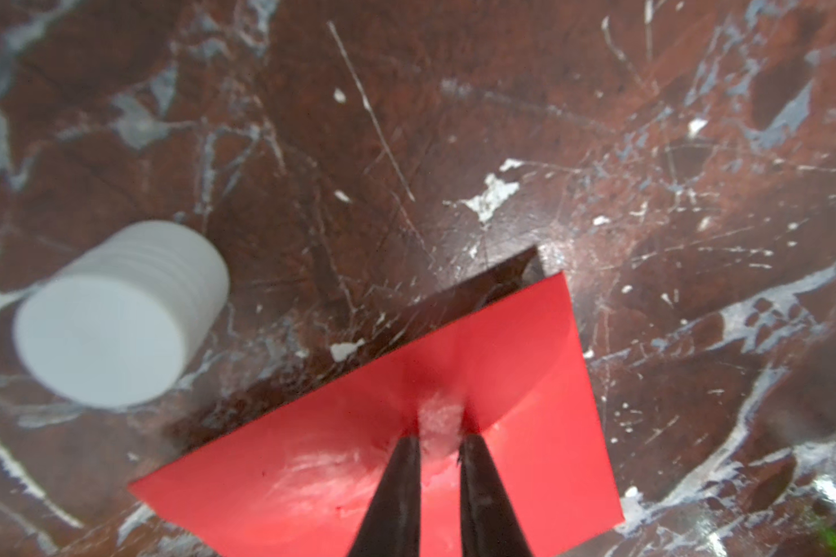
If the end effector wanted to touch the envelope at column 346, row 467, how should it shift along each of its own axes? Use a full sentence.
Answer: The hand-frame displacement from the fingertips to the envelope at column 346, row 467 is 2.5 centimetres left, 0.6 centimetres down and 0.2 centimetres forward.
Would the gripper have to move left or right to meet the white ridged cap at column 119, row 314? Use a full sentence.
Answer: In this image, the white ridged cap at column 119, row 314 sits on the gripper's left.
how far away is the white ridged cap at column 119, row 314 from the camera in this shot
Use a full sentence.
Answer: The white ridged cap at column 119, row 314 lies at roughly 5.8 centimetres from the camera.
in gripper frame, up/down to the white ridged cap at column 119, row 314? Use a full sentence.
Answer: Relative to where the jaws point in the wrist view, the white ridged cap at column 119, row 314 is 5.2 centimetres up.
